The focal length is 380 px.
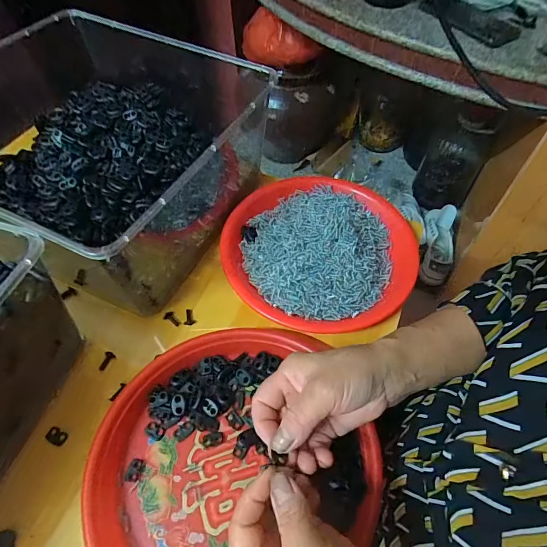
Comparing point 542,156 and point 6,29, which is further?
point 6,29

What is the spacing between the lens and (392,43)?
2.117ft

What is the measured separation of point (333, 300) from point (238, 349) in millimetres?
113

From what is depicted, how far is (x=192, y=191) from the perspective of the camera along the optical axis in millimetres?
472

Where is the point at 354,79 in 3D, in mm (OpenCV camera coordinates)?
(239, -564, 1108)

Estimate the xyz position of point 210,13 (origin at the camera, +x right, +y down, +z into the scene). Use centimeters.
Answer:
(-16.5, -70.8, 108.5)

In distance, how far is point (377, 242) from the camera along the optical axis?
0.468 meters

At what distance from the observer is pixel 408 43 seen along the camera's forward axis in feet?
2.085

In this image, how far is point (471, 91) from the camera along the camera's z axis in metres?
0.639

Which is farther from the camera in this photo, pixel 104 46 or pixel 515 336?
pixel 104 46

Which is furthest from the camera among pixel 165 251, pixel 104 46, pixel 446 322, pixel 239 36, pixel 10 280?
pixel 239 36

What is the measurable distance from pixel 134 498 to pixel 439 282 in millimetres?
885

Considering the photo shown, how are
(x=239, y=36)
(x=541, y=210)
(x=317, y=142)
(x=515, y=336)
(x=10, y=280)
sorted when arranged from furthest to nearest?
(x=317, y=142) → (x=239, y=36) → (x=541, y=210) → (x=10, y=280) → (x=515, y=336)

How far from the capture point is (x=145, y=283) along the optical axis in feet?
1.355

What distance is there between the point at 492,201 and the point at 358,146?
0.578 m

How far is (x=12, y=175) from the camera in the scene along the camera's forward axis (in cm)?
47.5

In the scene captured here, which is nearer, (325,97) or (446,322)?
(446,322)

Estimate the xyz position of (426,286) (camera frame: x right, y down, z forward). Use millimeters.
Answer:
(422, 36, 1002)

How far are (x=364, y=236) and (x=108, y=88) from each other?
1.280ft

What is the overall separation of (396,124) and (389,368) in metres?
1.214

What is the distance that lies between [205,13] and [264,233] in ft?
3.051

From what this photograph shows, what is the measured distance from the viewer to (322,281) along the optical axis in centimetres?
41.2

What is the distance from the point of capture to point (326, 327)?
1.280 ft
